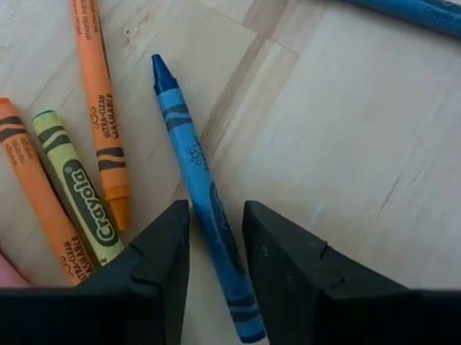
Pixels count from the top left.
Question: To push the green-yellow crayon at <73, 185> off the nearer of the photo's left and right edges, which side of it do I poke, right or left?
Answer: Right.

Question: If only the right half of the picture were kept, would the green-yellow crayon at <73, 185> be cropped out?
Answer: Yes.

